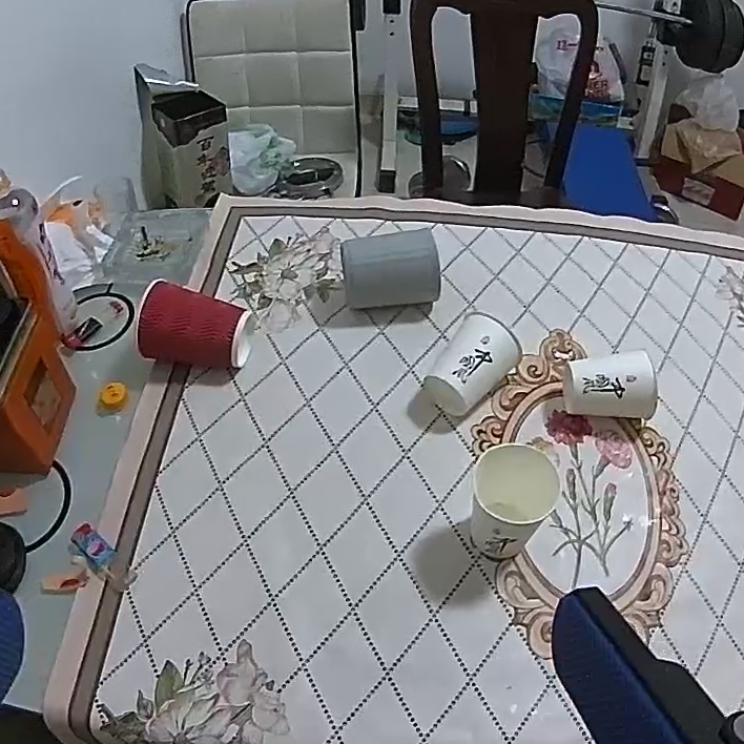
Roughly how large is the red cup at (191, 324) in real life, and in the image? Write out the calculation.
Real span ≈ 11.9 cm
Edge pixels: (138, 317), (249, 332)
Span in the image = sqrt((249 - 138)^2 + (332 - 317)^2) = 112 px
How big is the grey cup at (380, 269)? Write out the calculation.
Real span ≈ 10.7 cm
Edge pixels: (343, 273), (440, 264)
Span in the image = sqrt((440 - 343)^2 + (273 - 264)^2) = 97 px
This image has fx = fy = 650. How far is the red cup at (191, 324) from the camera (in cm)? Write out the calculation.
Depth = focal length * real span / span in the image = 650 * 11.9 / 112 = 69.1 cm
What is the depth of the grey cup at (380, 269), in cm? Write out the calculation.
Depth = focal length * real span / span in the image = 650 * 10.7 / 97 = 71.7 cm
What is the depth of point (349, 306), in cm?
72.3
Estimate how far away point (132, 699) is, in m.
0.489
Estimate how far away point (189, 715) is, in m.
0.478
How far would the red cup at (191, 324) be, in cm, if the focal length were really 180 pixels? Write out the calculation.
Depth = focal length * real span / span in the image = 180 * 11.9 / 112 = 19.1 cm
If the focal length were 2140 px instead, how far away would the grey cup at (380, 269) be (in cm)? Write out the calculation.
Depth = focal length * real span / span in the image = 2140 * 10.7 / 97 = 236.1 cm
